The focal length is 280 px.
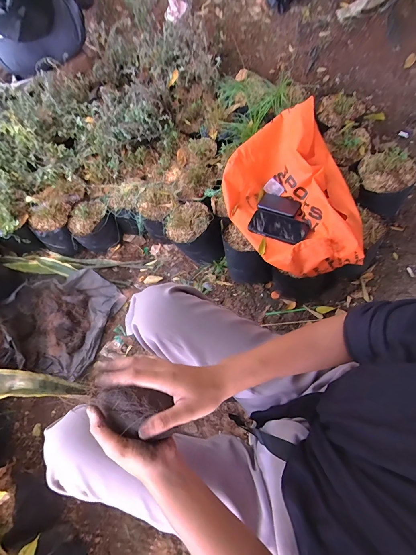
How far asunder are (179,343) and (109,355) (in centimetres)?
57.2

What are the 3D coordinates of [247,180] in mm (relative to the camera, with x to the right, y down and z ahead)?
(114, -277, 805)

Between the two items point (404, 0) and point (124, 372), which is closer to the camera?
point (124, 372)

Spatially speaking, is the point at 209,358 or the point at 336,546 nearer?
the point at 336,546

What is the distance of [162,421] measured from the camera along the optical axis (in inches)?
11.88

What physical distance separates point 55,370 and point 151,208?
61.5 cm

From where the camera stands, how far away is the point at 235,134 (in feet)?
3.22

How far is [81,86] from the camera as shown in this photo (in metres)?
1.13

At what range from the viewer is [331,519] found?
245 mm

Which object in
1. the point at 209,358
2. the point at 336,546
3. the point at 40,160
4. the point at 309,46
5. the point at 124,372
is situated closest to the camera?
the point at 336,546

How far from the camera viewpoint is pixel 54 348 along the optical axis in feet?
3.10

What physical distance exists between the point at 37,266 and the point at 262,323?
848 millimetres

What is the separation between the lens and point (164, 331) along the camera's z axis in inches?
17.52

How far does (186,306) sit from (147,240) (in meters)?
0.69

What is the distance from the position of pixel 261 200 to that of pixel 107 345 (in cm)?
68.5

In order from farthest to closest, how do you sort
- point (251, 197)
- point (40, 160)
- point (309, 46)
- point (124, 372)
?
point (309, 46) → point (40, 160) → point (251, 197) → point (124, 372)

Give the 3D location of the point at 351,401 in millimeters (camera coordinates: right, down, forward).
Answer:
(147, 127, 287)

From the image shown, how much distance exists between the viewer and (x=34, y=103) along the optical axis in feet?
3.40

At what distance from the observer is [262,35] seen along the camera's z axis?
1245 mm

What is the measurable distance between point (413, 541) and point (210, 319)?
0.33 meters

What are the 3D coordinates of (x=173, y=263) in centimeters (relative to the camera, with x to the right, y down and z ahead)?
(-12.7, -5.2, 103.3)

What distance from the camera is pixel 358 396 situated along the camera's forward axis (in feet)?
0.92

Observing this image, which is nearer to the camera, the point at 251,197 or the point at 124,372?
the point at 124,372
